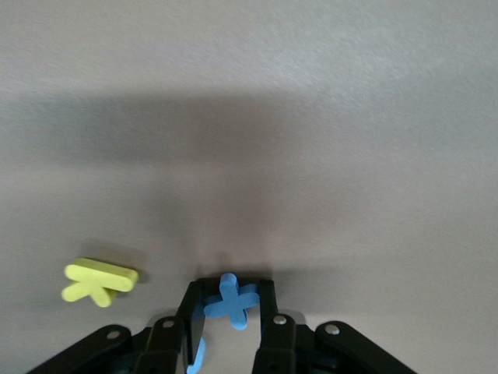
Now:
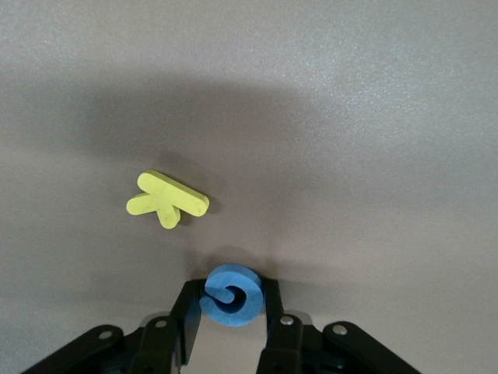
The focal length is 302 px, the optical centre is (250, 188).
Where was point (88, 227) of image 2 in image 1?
[38, 317]
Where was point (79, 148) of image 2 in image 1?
[9, 252]
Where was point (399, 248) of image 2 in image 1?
[324, 277]
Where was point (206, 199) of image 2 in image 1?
[132, 272]
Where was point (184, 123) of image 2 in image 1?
[94, 211]
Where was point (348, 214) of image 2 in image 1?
[266, 258]
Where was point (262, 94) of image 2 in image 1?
[154, 172]
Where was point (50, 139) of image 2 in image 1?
out of view
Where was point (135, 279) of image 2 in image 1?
hidden
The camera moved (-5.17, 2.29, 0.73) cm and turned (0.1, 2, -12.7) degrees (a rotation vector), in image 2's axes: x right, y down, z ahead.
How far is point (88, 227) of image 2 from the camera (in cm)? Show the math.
Match in image 1: (38, 317)
Lens distortion: small
With the camera's turn undone = (38, 317) rotated by (-0.1, -2, 12.7) degrees = (-2, 269)
Parallax in x = -2 - 88 = -90 px
Pixels from centre = -2 - 250 = -252 px
Depth = (focal length · move right - pixels from centre · move ahead) / parallax = (302 · (-5.17) - (-252) · 0.73) / (-90) = (-1561.34 - (-183.96)) / (-90) = -1377.38 / (-90) = 15.3 cm
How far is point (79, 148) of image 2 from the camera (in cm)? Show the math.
Match in image 1: (9, 252)
Lens distortion: small
With the camera's turn undone = (9, 252) rotated by (-0.1, -2, 12.7) degrees = (-17, 197)
Parallax in x = -17 - 79 = -96 px
Pixels from centre = -17 - 250 = -267 px
Depth = (focal length · move right - pixels from centre · move ahead) / parallax = (302 · (-5.17) - (-267) · 0.73) / (-96) = (-1561.34 - (-194.91)) / (-96) = -1366.43 / (-96) = 14.2 cm
